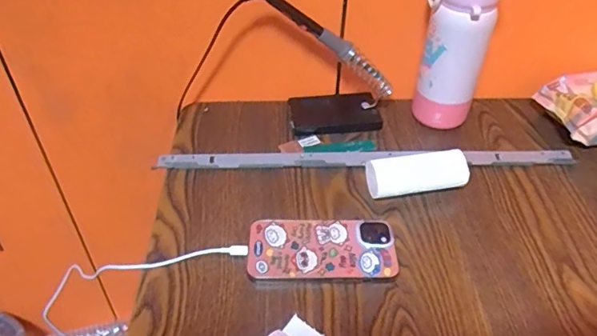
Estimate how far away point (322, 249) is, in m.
0.48
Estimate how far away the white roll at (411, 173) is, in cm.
53.4
